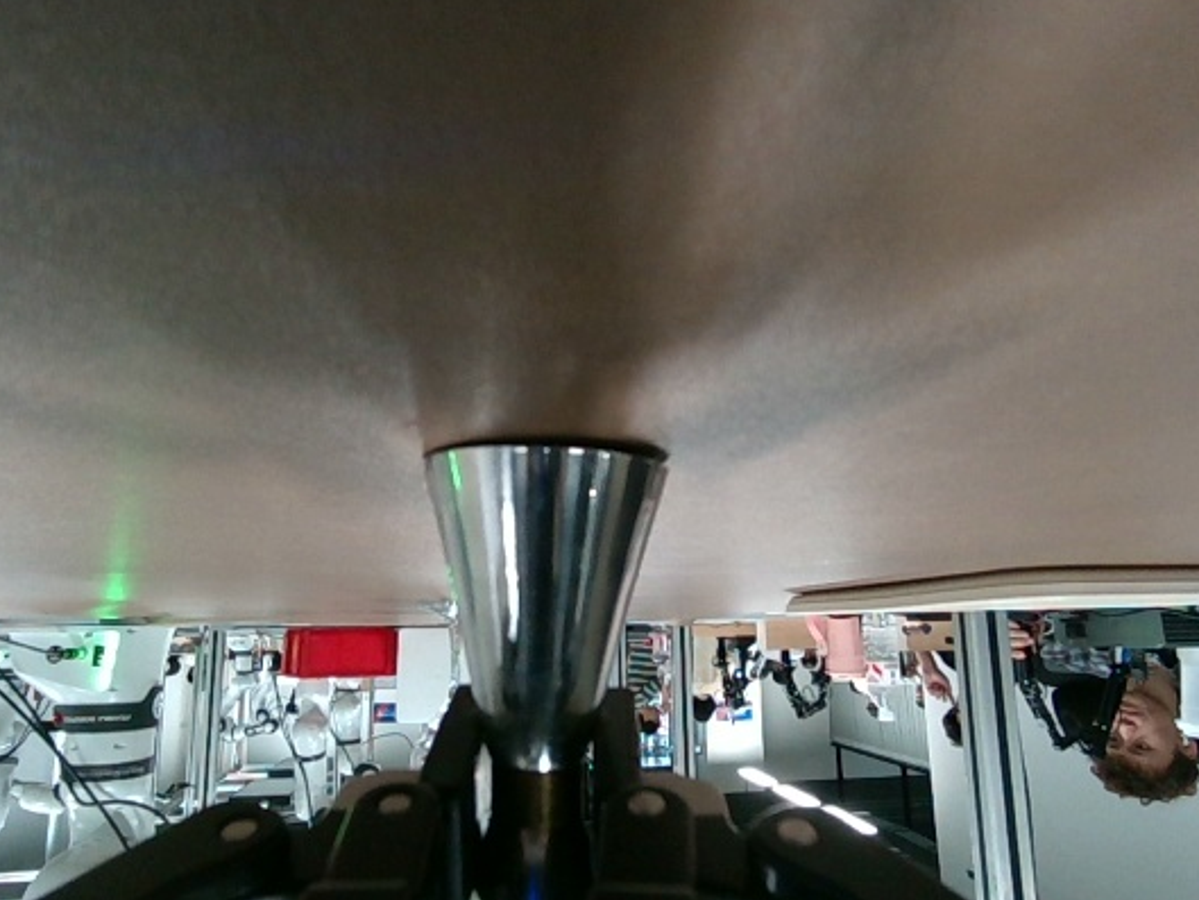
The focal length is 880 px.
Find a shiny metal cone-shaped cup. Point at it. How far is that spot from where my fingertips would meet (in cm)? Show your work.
Where the fingertips would meet: at (541, 770), depth ~ 16.4 cm
Shiny metal cone-shaped cup: at (540, 520), depth ~ 12.5 cm
Forward = object depth - fingertip depth = 12.5 - 16.4 = -3.9 cm
Right of the fingertips ~ 0.2 cm
Down from the fingertips ~ -5.1 cm
Distance = sqrt(forward**2 + right**2 + down**2) = sqrt((-3.9)**2 + 0.2**2 + (-5.1)**2) = 6.4 cm
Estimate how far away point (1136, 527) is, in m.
0.266
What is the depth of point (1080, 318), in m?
0.086
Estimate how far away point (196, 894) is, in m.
0.100
